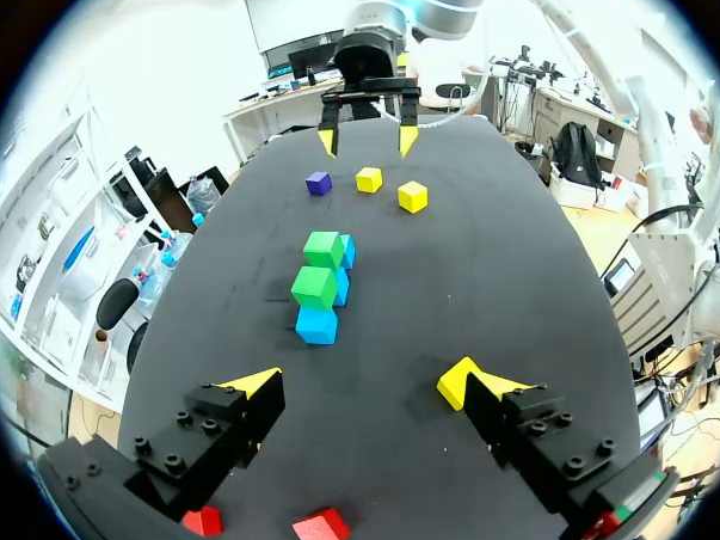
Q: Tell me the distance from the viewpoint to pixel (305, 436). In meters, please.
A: 0.184 meters from the camera.
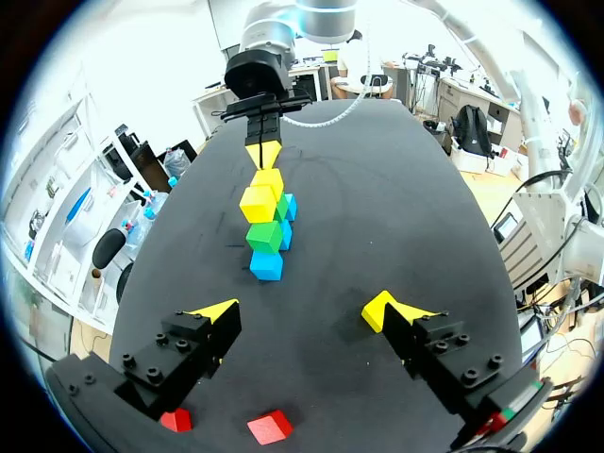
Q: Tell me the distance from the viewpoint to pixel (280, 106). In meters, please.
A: 0.234 meters from the camera.
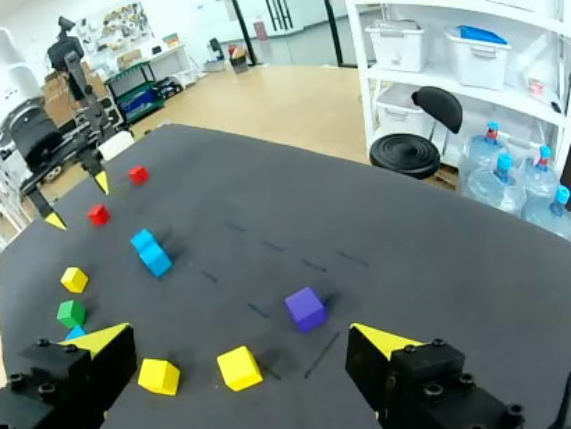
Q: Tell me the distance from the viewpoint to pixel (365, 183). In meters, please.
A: 0.445 meters from the camera.
